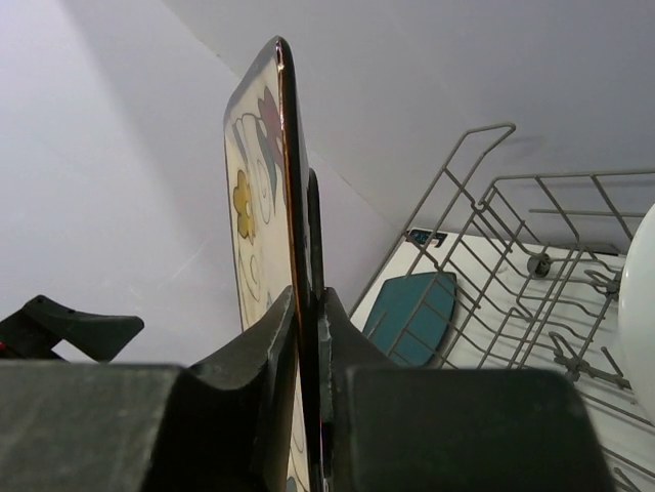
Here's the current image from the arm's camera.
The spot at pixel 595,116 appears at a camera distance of 35.5 centimeters.
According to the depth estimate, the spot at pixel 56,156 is 62.6 centimeters from the camera.
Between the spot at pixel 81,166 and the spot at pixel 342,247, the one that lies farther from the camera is the spot at pixel 342,247.
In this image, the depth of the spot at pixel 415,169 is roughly 64.7 centimeters.
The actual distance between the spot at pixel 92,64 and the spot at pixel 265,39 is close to 28.7 centimeters.
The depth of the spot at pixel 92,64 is 63.3 centimeters.
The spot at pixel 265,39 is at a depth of 58.8 centimeters.
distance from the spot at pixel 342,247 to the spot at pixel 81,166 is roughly 50.2 centimeters
